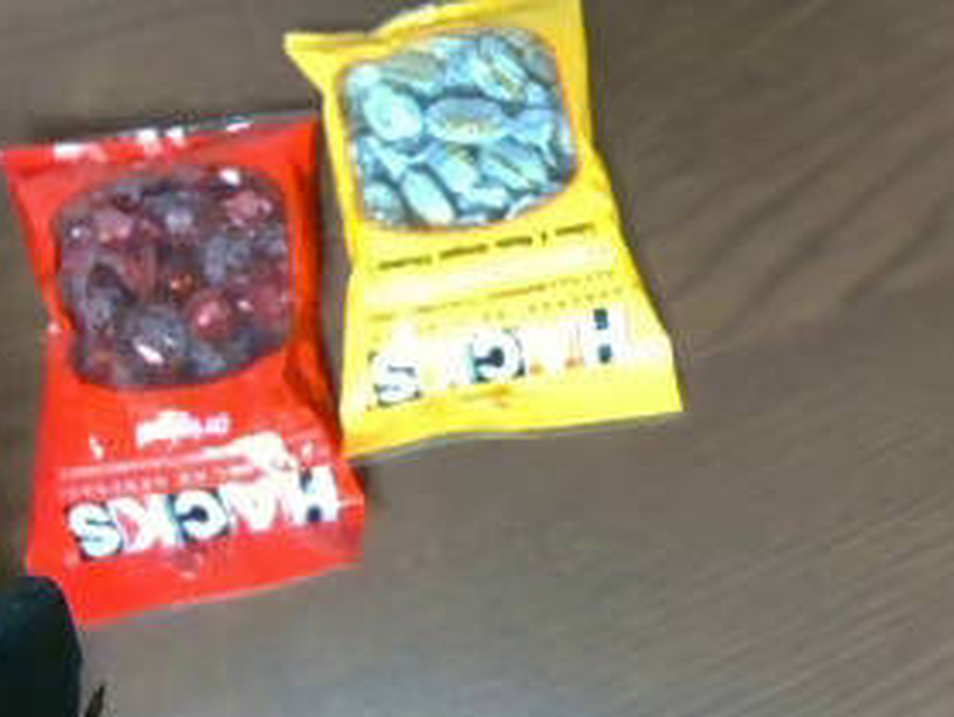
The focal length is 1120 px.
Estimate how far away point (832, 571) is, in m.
0.383
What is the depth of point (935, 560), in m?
0.384
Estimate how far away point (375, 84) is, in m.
0.398
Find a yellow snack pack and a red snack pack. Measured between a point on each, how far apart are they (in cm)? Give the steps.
Yellow snack pack: at (509, 341), depth ~ 37.8 cm
Red snack pack: at (193, 488), depth ~ 36.4 cm
Difference across the image ~ 11.3 cm
Depth difference = 37.8 - 36.4 = 1.4 cm
Total distance = sqrt(difference across the image**2 + depth difference**2) = sqrt(11.3**2 + 1.4**2) = 11.4 cm
